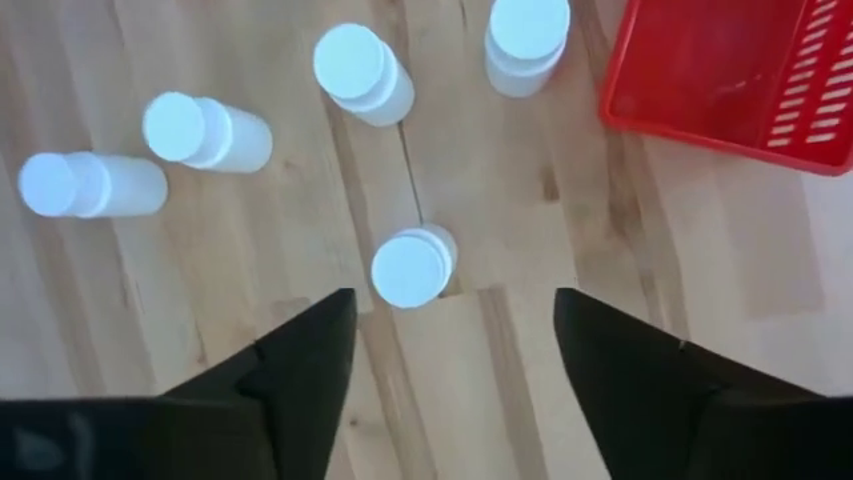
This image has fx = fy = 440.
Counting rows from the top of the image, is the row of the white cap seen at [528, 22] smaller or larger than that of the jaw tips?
The row number is smaller for the white cap seen at [528, 22].
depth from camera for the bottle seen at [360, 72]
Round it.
8 in from the camera.
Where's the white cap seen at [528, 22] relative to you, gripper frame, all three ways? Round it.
I'd say 1 in to the right, 3 in up and 5 in forward.
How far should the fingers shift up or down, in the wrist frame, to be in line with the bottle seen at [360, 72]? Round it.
2 in up in the wrist view.
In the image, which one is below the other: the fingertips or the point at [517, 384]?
In the image, the point at [517, 384] is below the fingertips.
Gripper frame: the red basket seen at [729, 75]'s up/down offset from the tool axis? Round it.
Jog 2 in up.
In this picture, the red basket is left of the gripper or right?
Right, I think.
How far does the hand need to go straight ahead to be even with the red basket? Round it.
Close to 7 in.
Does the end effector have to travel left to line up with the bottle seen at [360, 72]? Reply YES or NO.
YES
